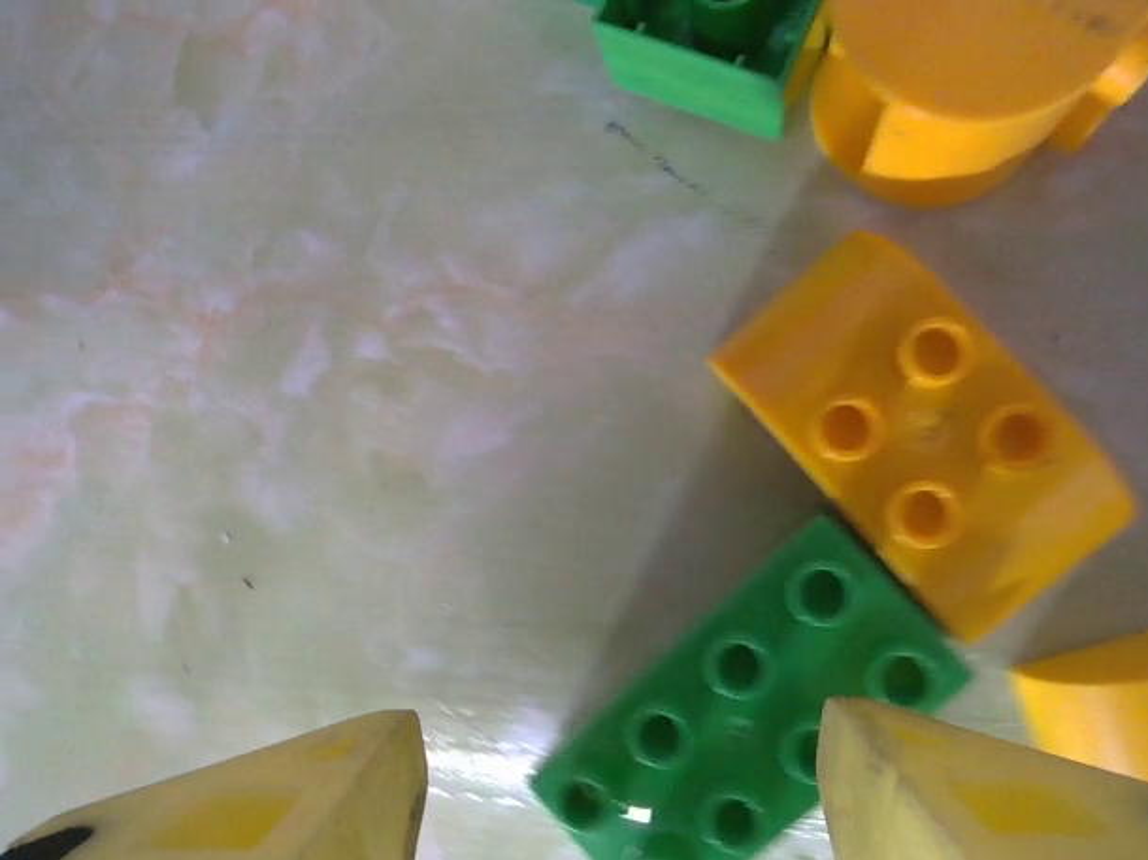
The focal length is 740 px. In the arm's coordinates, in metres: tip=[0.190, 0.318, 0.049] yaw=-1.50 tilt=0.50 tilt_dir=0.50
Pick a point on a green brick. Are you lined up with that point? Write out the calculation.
Green brick: pixel (688, 774)
Spot straight below the gripper: (649, 696)
Gap right in the image ≈ 0.005 m
Gap up in the image ≈ -0.010 m
Image right, in the arm's axes = (cos(yaw), sin(yaw)) = (cos(-1.50), sin(-1.50)) = (0.071, -0.997)
Image up, in the arm's axes = (-sin(yaw), cos(yaw)) = (0.997, 0.071)
Move = gap right × image right + gap up × image up = 0.005 × (0.071, -0.997) + (-0.010) × (0.997, 0.071) = (-0.010, -0.006) m
Goal = tip + move = (0.190, 0.318) + (-0.010, -0.006) = (0.180, 0.312) m
Length of the move = √((-0.010)² + (-0.006)²) = 0.012 m
Lined up (within 0.02 m)? 0.012 < 0.02, so yes
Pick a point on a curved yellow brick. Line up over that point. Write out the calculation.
Curved yellow brick: pixel (1116, 706)
Spot straight below the gripper: (649, 696)
Gap right in the image ≈ 0.065 m
Gap up in the image ≈ -0.001 m
Image right, in the arm's axes = (cos(yaw), sin(yaw)) = (cos(-1.50), sin(-1.50)) = (0.071, -0.997)
Image up, in the arm's axes = (-sin(yaw), cos(yaw)) = (0.997, 0.071)
Move = gap right × image right + gap up × image up = 0.065 × (0.071, -0.997) + (-0.001) × (0.997, 0.071) = (0.004, -0.065) m
Goal = tip + move = (0.190, 0.318) + (0.004, -0.065) = (0.194, 0.253) m
Length of the move = √(0.004² + (-0.065)²) = 0.065 m
Lined up to begin with (within 0.02 m)? 0.065 ≥ 0.02, so no
